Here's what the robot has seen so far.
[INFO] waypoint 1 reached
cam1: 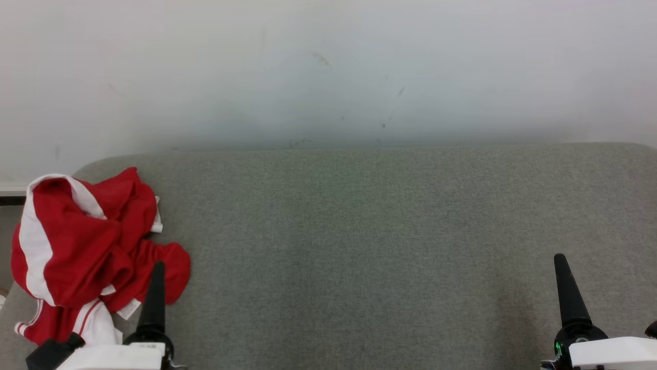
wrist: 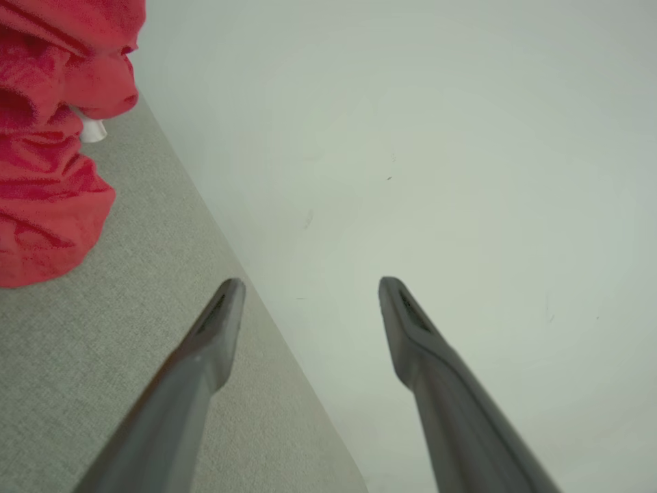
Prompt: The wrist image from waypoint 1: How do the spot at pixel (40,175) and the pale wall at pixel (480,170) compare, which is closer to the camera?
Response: The spot at pixel (40,175)

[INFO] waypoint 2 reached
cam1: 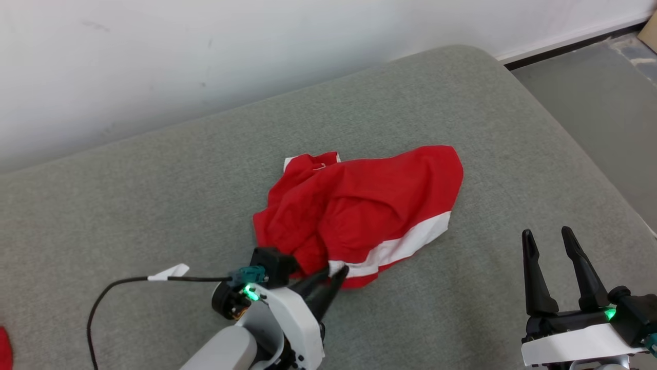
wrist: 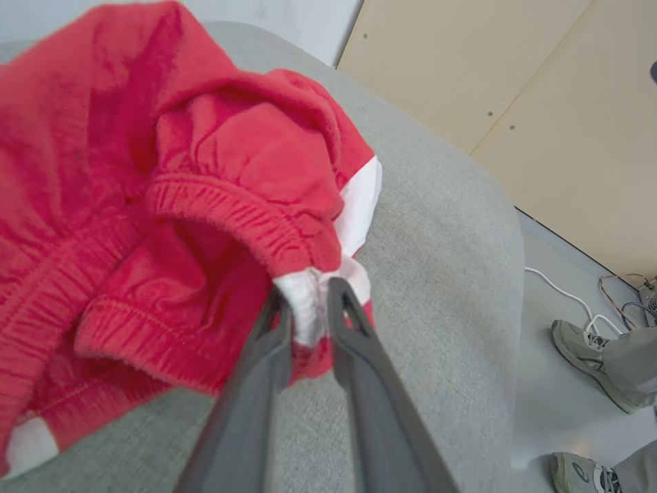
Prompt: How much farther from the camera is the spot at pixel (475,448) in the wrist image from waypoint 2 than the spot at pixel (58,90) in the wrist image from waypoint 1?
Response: 0.046 m

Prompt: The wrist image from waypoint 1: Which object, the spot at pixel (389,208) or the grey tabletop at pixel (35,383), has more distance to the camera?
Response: The spot at pixel (389,208)

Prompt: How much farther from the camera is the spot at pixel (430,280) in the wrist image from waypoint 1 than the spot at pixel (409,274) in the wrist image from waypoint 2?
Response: 0.454 m

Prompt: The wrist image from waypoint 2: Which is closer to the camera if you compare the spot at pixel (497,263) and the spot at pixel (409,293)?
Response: The spot at pixel (409,293)

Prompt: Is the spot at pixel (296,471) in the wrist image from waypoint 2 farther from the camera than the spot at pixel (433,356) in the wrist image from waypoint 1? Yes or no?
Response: Yes

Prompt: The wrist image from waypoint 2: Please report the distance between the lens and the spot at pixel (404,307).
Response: ~0.217 m

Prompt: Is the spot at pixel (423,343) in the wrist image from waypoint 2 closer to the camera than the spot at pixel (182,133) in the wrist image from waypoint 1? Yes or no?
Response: Yes

